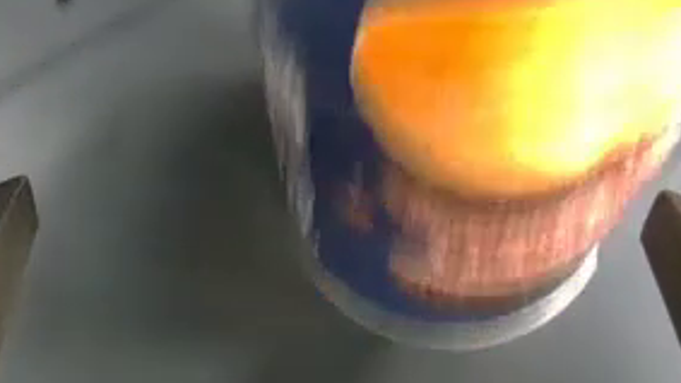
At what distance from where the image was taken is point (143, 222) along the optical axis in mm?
176

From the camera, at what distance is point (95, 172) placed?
182mm

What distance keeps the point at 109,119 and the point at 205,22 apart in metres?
0.035

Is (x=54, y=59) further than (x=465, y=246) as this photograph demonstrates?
Yes

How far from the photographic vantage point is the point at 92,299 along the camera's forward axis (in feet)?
0.547

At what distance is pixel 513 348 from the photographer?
0.526 ft

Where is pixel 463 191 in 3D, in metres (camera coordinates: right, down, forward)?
(0.017, 0.000, 0.110)

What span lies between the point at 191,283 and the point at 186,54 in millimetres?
61

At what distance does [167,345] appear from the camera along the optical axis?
0.530 feet

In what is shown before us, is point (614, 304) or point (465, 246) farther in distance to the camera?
point (614, 304)

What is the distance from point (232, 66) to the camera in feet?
0.642

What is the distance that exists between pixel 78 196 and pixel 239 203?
3.8 centimetres

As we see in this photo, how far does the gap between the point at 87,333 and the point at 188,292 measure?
23 millimetres

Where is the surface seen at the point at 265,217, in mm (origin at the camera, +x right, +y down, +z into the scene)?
(-17, 6, 176)

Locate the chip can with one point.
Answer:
(472, 102)

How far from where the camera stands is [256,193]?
0.179m

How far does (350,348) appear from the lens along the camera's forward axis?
0.528 feet
